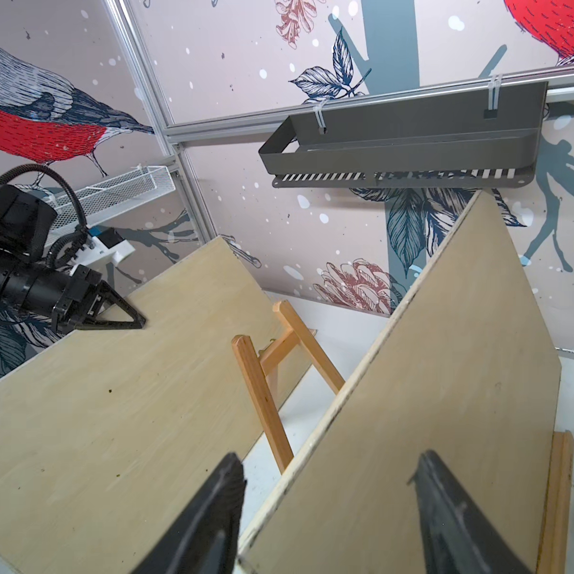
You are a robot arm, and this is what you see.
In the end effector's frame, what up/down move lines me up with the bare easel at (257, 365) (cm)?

It's 12.8cm down in the gripper's frame.

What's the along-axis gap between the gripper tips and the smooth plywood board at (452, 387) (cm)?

The smooth plywood board at (452, 387): 14.6cm.

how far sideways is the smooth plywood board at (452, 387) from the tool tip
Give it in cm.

Best guess: 10.2cm right.

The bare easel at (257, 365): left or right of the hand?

I'm going with left.

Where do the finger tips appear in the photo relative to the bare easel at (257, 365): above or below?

The finger tips appear below the bare easel at (257, 365) in the photo.

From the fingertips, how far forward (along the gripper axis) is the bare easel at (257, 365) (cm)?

Looks like 19.5cm.

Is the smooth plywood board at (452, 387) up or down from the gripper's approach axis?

It's down.

